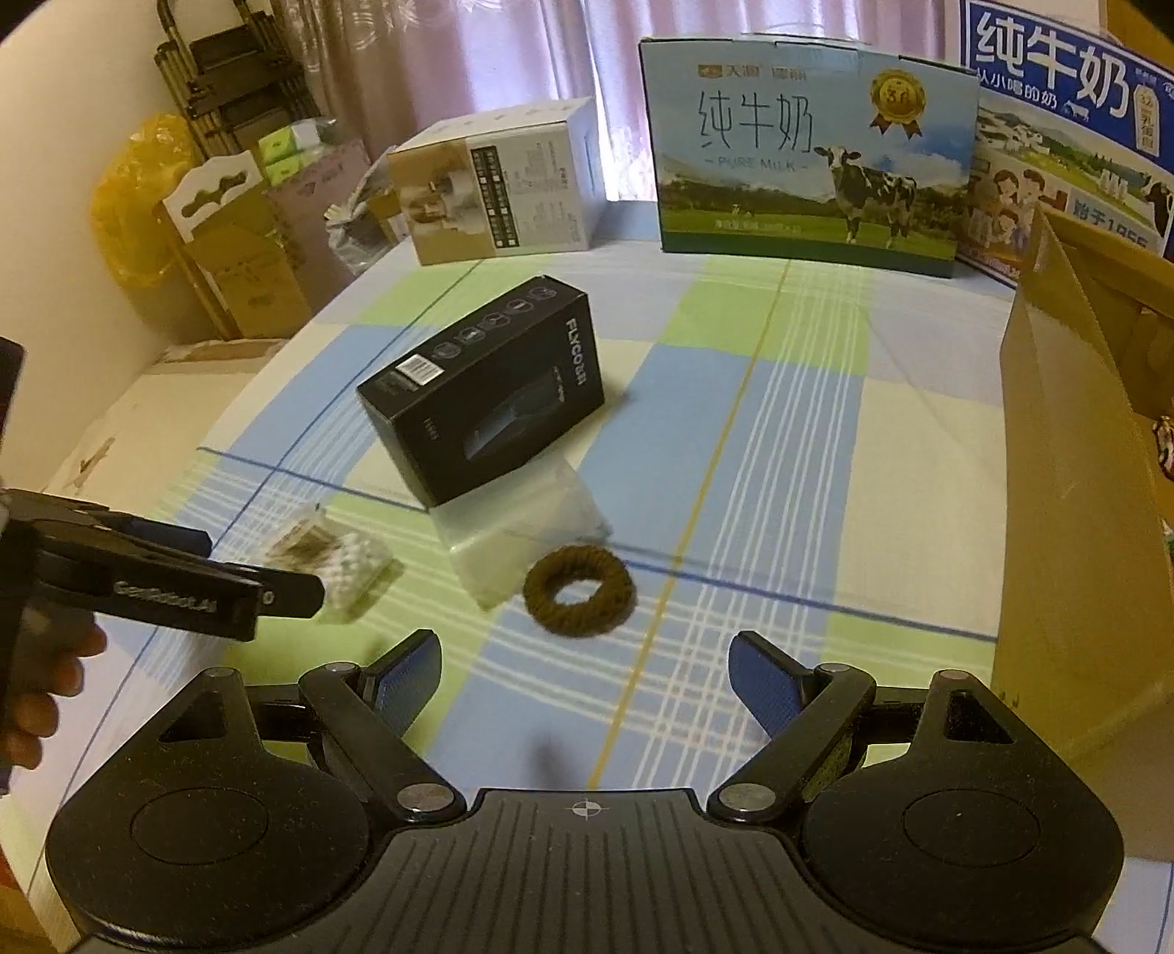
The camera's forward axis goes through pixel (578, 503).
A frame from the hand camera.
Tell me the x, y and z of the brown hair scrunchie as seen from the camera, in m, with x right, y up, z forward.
[-0.006, -0.026, 0.255]
